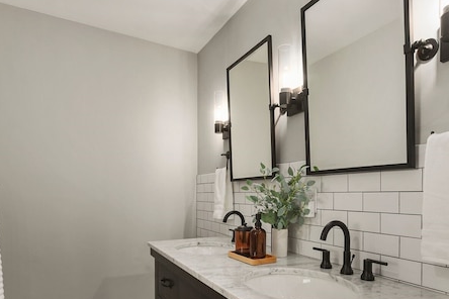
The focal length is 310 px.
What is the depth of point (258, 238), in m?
1.525
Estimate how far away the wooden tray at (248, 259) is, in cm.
147.9
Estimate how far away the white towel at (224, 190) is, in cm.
229.7
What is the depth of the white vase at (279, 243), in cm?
156.8
